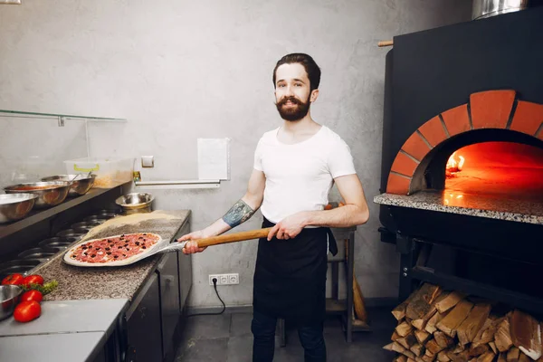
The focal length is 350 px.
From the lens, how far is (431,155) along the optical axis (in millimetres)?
2047

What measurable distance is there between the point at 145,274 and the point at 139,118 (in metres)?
1.43

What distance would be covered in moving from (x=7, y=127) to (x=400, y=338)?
8.93ft

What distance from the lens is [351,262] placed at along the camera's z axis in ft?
7.90

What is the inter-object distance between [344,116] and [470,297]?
4.78ft

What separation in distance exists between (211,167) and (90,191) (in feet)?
2.79

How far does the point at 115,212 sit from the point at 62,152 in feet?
1.75

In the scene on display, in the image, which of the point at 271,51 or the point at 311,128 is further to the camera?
the point at 271,51

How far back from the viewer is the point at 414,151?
6.59ft

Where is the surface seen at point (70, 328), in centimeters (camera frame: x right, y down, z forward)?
(-64, 47, 113)

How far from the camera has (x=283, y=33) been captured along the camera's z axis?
258 cm

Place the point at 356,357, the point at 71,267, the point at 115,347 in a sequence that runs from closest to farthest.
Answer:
the point at 115,347
the point at 71,267
the point at 356,357

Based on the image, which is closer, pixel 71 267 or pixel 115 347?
pixel 115 347

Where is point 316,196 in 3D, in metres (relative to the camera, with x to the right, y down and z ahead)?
(0.21, 0.08, 1.69)

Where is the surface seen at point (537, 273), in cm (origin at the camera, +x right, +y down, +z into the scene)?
(152, 53, 203)

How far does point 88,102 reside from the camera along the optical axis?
254cm

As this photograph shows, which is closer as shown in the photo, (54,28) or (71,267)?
(71,267)

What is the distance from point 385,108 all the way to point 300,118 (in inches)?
34.5

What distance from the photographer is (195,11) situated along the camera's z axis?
253 centimetres

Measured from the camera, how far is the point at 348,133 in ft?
8.90

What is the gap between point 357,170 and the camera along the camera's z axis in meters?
2.75

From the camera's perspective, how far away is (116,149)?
2607mm

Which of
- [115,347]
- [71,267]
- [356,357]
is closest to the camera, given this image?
[115,347]
